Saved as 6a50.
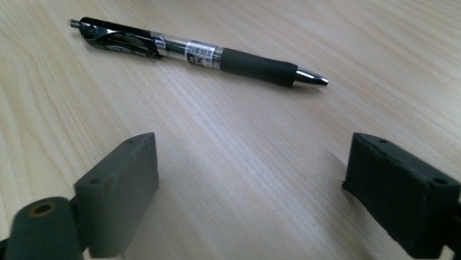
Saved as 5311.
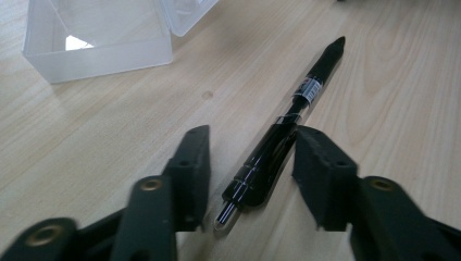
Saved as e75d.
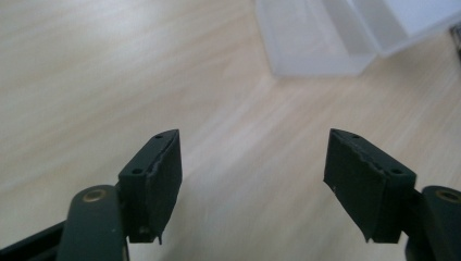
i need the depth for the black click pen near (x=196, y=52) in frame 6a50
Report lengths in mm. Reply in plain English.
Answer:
Looks like 131 millimetres.
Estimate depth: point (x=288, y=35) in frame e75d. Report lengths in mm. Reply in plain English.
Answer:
Looks like 185 millimetres.
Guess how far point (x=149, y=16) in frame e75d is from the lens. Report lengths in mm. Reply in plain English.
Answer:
Looks like 181 millimetres.
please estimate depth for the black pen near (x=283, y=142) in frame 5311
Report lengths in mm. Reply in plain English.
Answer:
About 119 millimetres.
